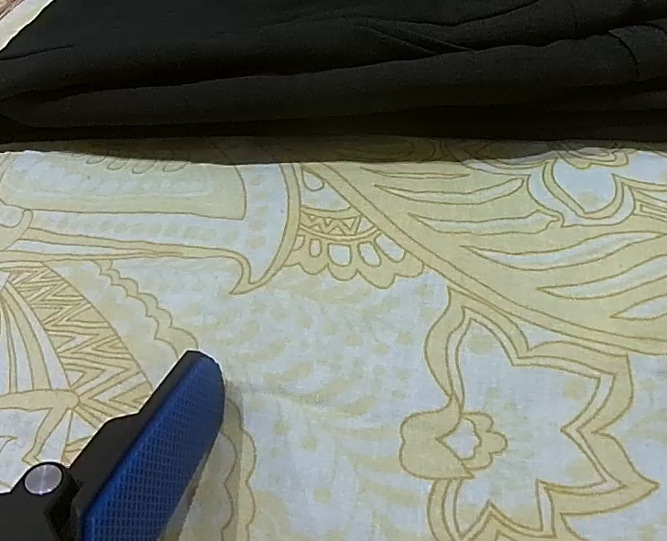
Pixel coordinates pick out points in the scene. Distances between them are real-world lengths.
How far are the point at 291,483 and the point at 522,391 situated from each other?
0.051m

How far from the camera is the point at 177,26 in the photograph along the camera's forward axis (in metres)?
0.197

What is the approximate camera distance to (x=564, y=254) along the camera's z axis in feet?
0.433

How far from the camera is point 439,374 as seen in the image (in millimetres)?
118

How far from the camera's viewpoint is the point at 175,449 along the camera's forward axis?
97mm

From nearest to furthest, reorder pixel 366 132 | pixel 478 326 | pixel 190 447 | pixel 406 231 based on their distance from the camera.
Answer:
1. pixel 190 447
2. pixel 478 326
3. pixel 406 231
4. pixel 366 132

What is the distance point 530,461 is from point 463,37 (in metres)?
0.120

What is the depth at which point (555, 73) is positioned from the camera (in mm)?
143

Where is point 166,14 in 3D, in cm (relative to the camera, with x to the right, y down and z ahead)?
(-7.6, -10.4, 21.5)

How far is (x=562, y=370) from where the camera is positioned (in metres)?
0.112

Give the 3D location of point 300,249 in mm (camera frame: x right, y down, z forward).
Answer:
(-9, -5, 147)

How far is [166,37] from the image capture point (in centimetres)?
18.1

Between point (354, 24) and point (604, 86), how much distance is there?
0.079m

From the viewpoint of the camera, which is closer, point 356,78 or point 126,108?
point 356,78

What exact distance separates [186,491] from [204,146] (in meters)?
0.116

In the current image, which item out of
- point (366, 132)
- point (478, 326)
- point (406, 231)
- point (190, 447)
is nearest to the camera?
point (190, 447)

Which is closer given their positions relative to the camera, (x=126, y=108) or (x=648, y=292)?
(x=648, y=292)

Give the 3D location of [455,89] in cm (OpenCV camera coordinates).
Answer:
(3.3, -5.1, 14.9)

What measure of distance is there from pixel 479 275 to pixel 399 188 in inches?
1.51

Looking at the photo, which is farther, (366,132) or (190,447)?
(366,132)

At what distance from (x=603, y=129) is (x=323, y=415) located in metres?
0.118

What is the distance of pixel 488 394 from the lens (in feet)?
0.368

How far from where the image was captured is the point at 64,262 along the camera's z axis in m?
0.159
